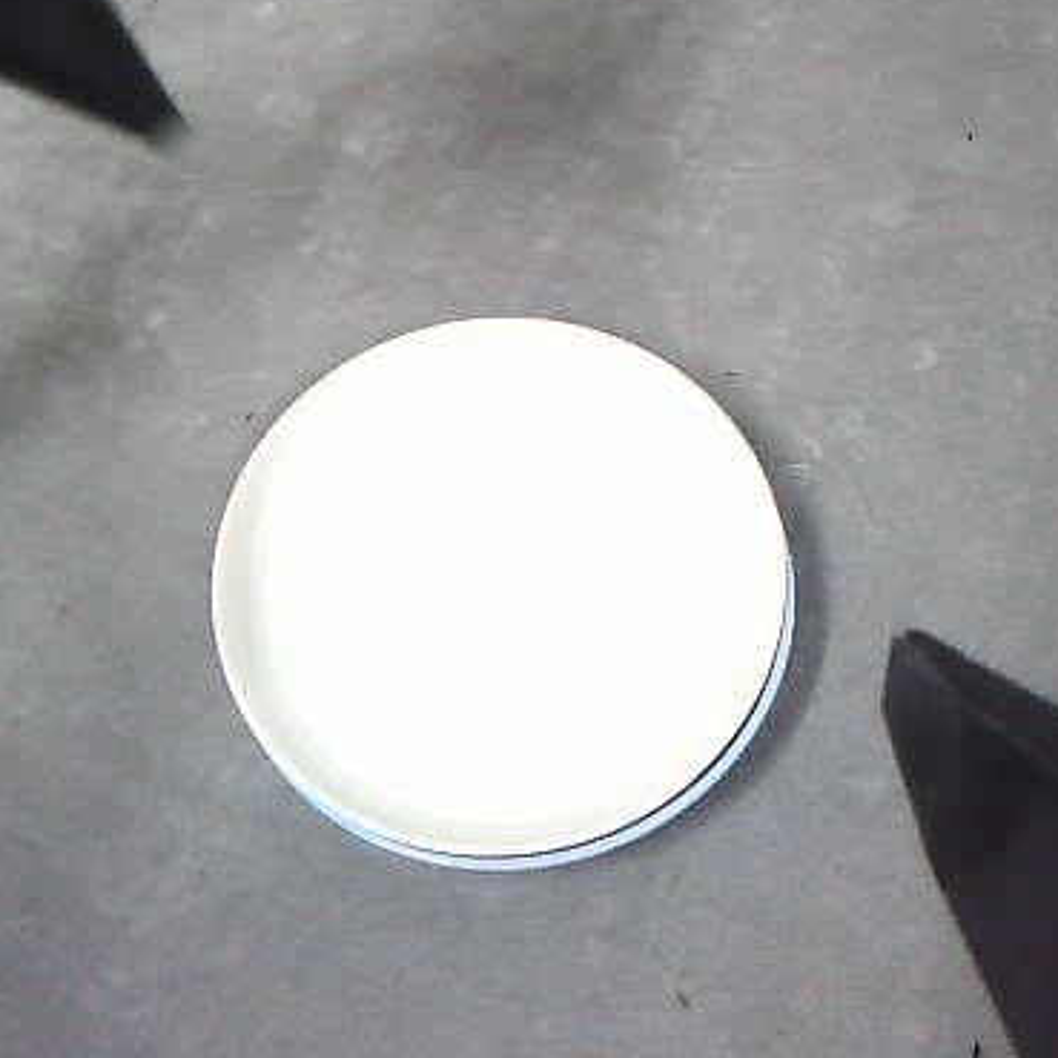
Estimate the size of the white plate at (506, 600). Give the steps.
Actual span ≈ 20.5 cm
Edges: (213, 592), (789, 592)
Span in the image = 789 - 213 = 576 px
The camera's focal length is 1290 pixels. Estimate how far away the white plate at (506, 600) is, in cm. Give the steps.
Distance = focal length * actual span / span in the image = 1290 * 20.5 / 576 = 45.9 cm
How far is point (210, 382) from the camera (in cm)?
57.1
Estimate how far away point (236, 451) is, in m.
0.547
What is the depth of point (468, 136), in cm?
63.6
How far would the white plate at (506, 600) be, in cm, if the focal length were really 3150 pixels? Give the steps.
Distance = focal length * actual span / span in the image = 3150 * 20.5 / 576 = 112.1 cm
